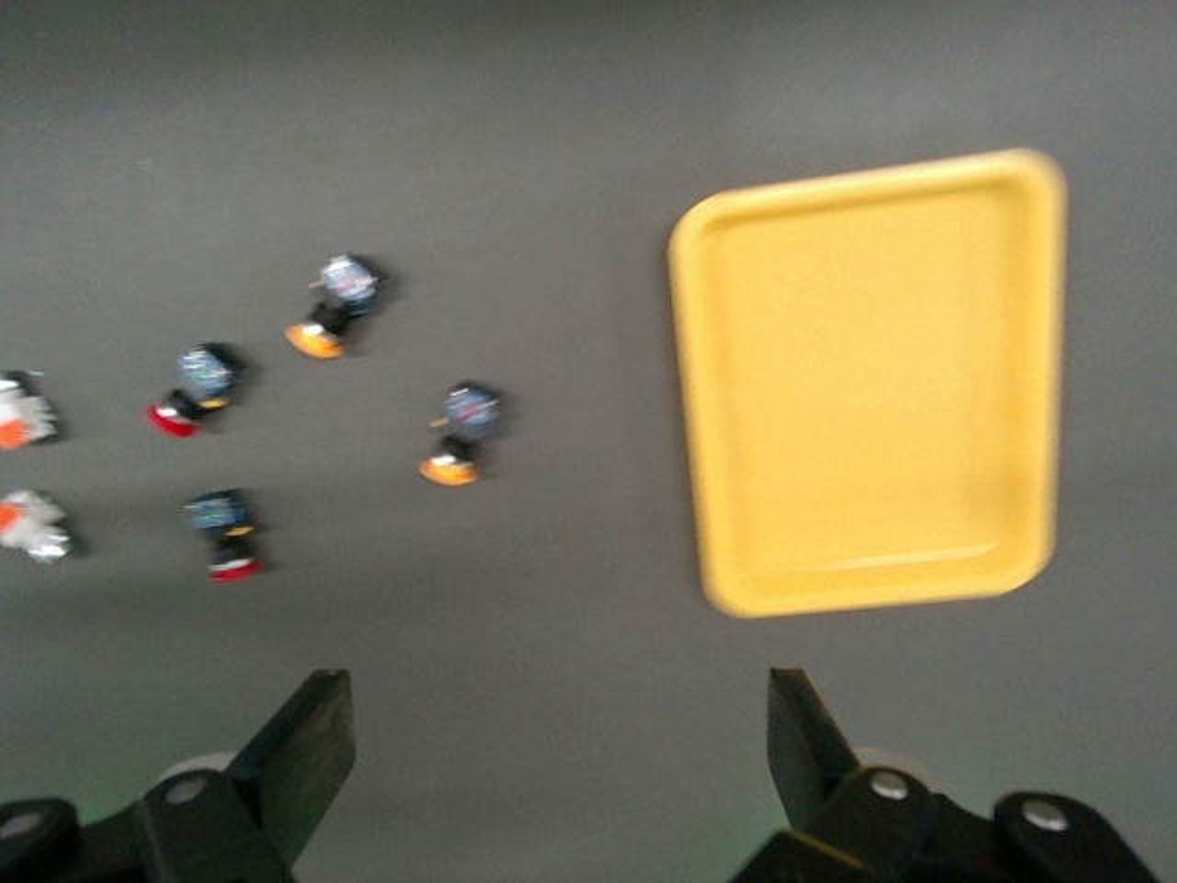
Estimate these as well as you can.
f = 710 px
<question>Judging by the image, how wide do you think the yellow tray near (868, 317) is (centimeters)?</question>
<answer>In reality, the yellow tray near (868, 317) is 27.6cm wide.</answer>
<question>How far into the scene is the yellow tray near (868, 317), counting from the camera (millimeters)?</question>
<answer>From the viewpoint of this photo, the yellow tray near (868, 317) is 542mm away.</answer>
